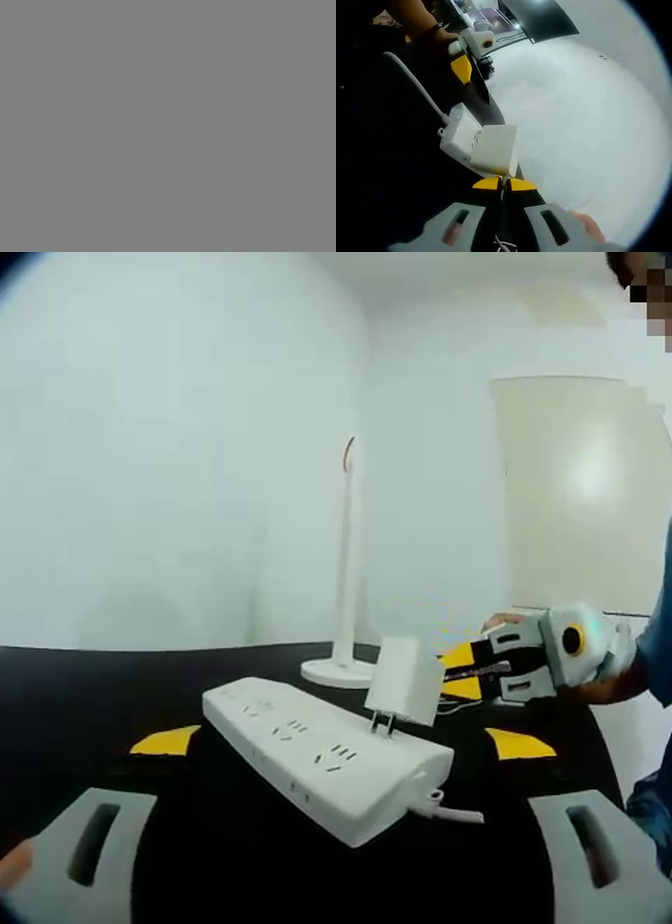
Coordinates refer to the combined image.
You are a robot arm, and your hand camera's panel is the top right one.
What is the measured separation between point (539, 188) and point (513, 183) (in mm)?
526

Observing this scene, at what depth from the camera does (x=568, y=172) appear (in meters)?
0.494

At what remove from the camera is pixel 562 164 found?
531 mm

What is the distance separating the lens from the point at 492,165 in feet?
0.403

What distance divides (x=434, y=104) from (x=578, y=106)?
84.0 centimetres

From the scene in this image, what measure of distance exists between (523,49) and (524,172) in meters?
1.922

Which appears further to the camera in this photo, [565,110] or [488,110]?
[565,110]

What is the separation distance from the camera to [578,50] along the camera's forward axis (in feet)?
3.532

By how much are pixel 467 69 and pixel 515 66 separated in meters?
1.339

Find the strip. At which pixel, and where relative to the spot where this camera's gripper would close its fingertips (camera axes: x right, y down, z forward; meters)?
[460,137], offset (-0.067, -0.042, 0.007)

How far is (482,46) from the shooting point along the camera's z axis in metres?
0.194

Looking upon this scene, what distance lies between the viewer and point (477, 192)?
79 millimetres

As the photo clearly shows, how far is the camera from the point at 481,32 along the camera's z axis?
0.161 metres

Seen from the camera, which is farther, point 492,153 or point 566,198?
point 566,198

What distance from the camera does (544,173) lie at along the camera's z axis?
54.3cm

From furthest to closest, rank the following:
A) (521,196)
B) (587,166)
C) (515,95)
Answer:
(515,95), (587,166), (521,196)

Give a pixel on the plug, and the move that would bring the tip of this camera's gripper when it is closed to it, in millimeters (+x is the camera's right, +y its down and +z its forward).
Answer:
(495, 149), offset (-23, -28, 6)

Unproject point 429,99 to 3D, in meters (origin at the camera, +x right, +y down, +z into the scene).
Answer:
(-0.099, -0.037, 0.118)

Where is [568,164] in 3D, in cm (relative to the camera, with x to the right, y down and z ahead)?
(35.3, 20.8, 51.8)
